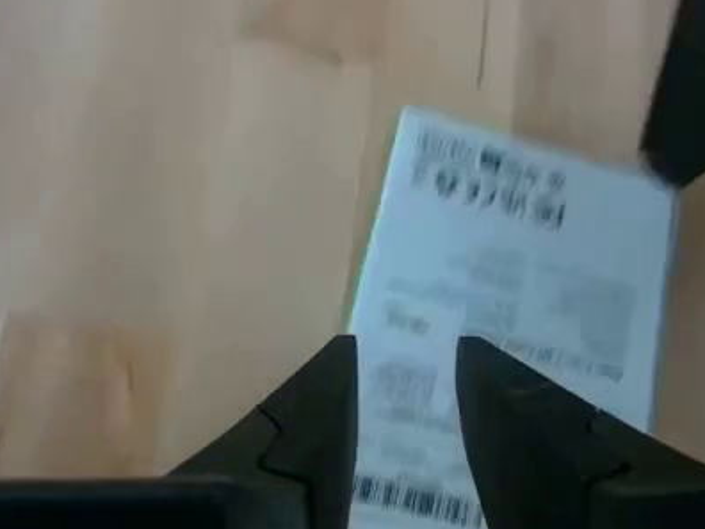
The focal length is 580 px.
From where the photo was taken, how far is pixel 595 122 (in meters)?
0.190

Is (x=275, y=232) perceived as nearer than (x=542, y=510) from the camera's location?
No

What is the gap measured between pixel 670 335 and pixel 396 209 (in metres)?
0.095

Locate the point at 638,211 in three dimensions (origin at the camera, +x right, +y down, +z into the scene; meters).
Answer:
(0.090, -0.017, 0.180)

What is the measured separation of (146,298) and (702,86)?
143 millimetres

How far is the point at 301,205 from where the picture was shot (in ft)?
0.555

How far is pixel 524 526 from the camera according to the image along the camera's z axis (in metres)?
0.075

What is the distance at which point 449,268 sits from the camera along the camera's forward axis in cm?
16.7

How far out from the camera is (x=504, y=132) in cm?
18.4

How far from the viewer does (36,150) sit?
161mm

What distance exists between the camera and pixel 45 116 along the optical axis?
0.164 meters

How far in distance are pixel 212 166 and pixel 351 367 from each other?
9.8 centimetres

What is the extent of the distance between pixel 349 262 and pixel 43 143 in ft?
0.305

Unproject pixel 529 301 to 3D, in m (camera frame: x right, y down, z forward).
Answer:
(0.052, 0.011, 0.167)

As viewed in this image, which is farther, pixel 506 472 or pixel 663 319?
pixel 663 319

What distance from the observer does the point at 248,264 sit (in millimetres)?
163

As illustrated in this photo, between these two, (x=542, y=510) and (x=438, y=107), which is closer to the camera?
(x=542, y=510)

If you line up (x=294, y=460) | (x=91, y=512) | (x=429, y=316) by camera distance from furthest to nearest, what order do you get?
(x=429, y=316), (x=294, y=460), (x=91, y=512)

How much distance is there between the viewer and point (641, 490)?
52mm

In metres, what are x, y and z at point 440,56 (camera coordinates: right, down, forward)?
(0.029, -0.068, 0.186)

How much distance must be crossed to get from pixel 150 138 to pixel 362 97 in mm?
65

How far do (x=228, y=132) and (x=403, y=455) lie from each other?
0.104 meters

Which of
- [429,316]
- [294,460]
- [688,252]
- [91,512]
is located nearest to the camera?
[91,512]
